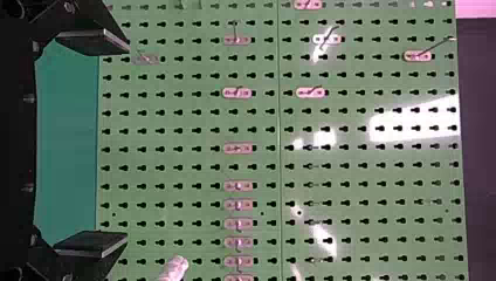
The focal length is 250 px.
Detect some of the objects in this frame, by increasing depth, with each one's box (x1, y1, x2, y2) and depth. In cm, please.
- pink pegboard hook: [223, 255, 255, 273]; 66.9 cm
- pink pegboard hook: [225, 237, 254, 253]; 67.1 cm
- pink pegboard hook: [225, 218, 254, 232]; 67.3 cm
- pink pegboard hook: [225, 198, 254, 211]; 67.7 cm
- pink pegboard hook: [225, 180, 253, 192]; 67.8 cm
- pink pegboard hook: [223, 143, 254, 155]; 68.4 cm
- green metal pegboard: [97, 0, 468, 281]; 68.6 cm
- pink pegboard hook: [222, 87, 253, 100]; 68.7 cm
- pink pegboard hook: [296, 85, 325, 98]; 68.9 cm
- pink pegboard hook: [404, 50, 433, 62]; 69.4 cm
- pink pegboard hook: [132, 49, 159, 66]; 69.7 cm
- pink pegboard hook: [225, 20, 252, 46]; 69.9 cm

